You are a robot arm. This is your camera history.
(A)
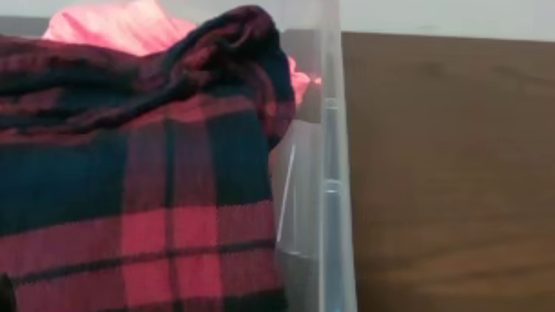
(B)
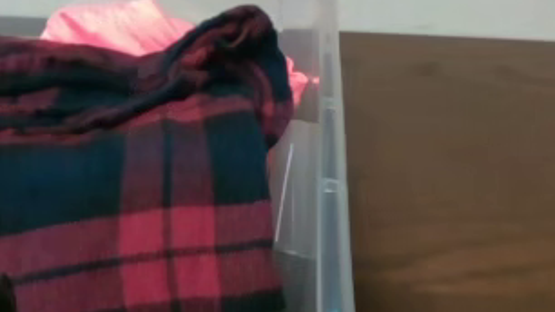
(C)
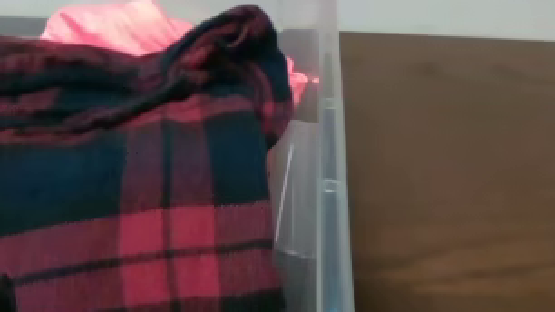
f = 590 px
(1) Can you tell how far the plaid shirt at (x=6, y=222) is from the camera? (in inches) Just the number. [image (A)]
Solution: 7.1
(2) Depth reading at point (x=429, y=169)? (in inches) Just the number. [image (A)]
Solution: 16.3
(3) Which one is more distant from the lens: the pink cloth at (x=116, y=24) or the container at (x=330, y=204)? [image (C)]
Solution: pink cloth
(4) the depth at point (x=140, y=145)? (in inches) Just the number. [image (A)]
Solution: 7.9
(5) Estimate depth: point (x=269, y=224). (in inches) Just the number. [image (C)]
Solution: 7.1
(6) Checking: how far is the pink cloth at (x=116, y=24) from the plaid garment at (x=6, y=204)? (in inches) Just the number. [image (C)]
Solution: 6.2
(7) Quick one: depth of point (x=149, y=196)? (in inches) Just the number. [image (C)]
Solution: 7.2
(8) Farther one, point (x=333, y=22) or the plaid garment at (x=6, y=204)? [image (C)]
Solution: point (x=333, y=22)
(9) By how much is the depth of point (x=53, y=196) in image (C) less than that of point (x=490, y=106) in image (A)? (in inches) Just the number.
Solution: 11.8
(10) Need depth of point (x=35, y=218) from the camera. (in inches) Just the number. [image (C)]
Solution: 7.1
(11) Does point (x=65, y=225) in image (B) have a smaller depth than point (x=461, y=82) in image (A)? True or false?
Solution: True.
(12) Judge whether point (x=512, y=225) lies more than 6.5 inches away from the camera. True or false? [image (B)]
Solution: True.
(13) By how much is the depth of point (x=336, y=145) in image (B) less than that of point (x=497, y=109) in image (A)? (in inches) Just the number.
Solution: 11.0
